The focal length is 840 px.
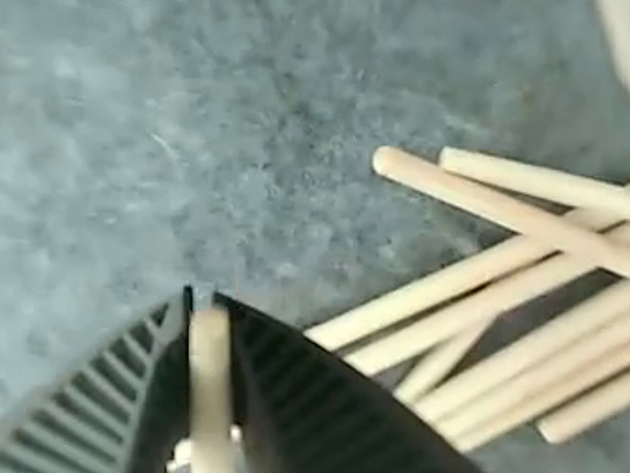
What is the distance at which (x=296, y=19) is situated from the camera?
0.165m

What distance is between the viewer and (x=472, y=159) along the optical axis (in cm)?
16.7

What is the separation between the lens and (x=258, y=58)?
0.167 metres

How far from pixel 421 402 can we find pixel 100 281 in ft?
0.237

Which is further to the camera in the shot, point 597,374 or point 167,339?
point 597,374

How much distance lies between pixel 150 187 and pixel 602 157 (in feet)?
0.303

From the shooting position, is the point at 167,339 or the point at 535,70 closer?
the point at 167,339

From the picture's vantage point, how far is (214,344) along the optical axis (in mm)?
120

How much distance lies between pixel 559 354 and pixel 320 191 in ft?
0.194

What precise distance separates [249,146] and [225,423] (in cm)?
6.6

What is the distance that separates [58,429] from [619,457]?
0.135 m

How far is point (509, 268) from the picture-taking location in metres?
0.173

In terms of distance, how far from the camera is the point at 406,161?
0.166 m

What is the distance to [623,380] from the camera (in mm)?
184

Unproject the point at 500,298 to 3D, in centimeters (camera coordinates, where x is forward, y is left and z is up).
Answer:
(17.4, -3.7, -1.2)

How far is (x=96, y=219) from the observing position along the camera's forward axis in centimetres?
17.5

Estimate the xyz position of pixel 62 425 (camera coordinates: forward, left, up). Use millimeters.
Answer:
(99, 30, -22)

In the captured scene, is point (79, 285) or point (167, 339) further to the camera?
point (79, 285)

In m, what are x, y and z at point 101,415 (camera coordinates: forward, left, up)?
(0.101, 0.025, -0.021)

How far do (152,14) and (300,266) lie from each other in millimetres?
60

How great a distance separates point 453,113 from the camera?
171 mm
